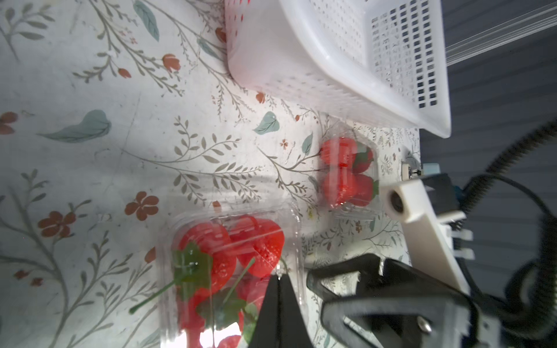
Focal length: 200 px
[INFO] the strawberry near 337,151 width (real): 4.0 cm
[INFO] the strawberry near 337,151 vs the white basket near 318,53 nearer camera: The white basket
